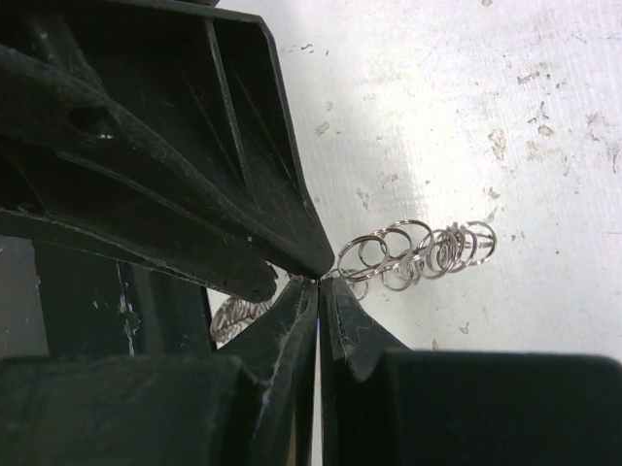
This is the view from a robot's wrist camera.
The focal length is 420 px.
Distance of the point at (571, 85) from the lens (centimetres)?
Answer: 27.9 centimetres
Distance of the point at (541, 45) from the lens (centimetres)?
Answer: 28.3 centimetres
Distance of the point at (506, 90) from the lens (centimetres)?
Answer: 28.6 centimetres
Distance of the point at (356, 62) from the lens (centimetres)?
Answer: 30.4 centimetres
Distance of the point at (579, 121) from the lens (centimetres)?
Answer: 27.7 centimetres
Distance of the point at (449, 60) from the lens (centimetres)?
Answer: 29.3 centimetres
